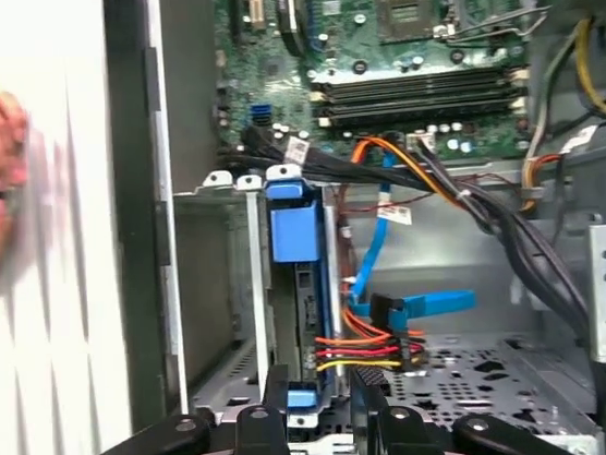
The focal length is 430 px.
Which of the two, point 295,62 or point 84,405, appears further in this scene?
point 84,405

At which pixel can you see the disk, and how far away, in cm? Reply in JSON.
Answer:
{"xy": [294, 280], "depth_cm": 22.0}

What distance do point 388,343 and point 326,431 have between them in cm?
5.8

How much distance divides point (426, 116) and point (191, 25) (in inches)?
7.26

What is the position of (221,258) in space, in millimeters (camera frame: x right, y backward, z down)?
(-68, -361, 25)

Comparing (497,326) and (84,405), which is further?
(84,405)

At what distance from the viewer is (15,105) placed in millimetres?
395

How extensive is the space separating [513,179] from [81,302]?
39.6 centimetres

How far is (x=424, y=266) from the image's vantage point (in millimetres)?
361

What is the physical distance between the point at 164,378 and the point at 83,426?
274mm

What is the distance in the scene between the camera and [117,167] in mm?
208

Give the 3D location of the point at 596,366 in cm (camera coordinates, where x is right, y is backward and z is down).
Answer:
(14.5, -21.6, 6.8)

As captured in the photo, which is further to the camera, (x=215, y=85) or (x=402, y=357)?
(x=215, y=85)

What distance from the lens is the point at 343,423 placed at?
0.776 ft

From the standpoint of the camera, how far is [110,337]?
40.3 cm

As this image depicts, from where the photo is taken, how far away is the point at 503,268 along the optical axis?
35.2cm

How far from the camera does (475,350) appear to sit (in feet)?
1.133

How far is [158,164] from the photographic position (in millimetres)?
212
